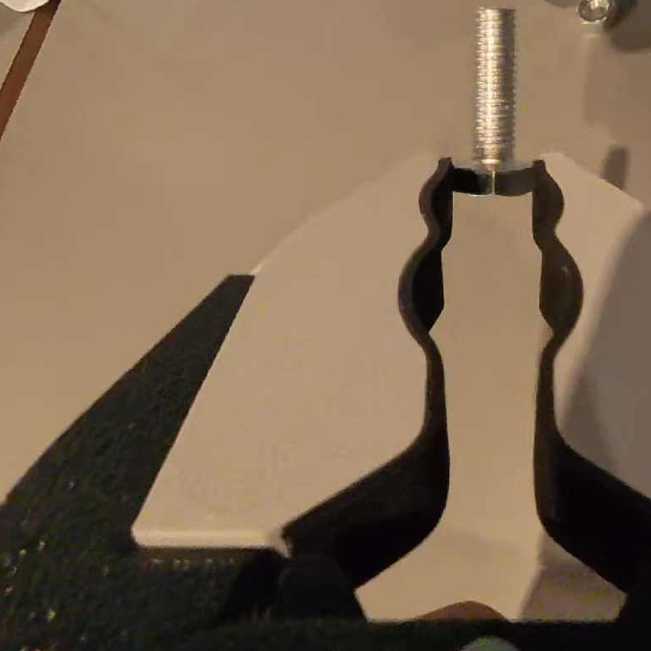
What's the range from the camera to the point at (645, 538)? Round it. Approximately 6 cm.
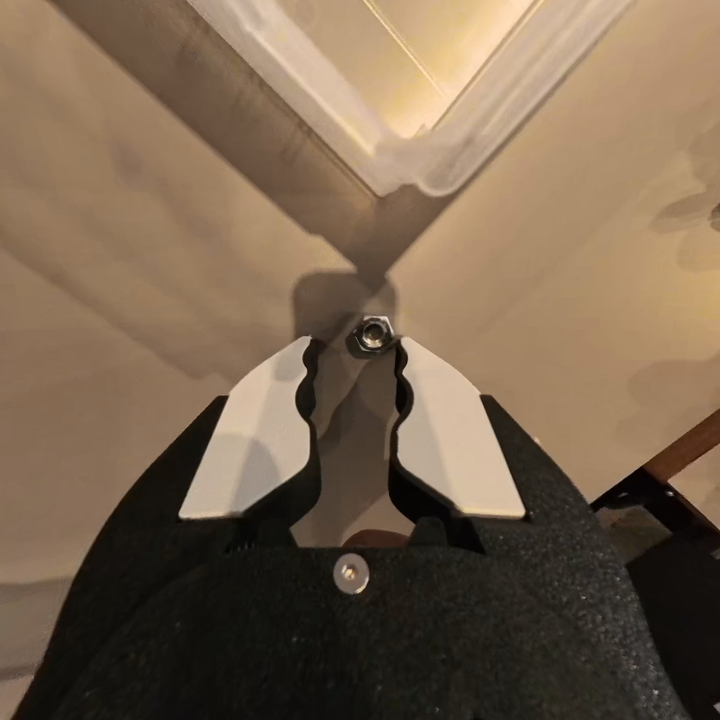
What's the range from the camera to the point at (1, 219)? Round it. Approximately 13 cm.
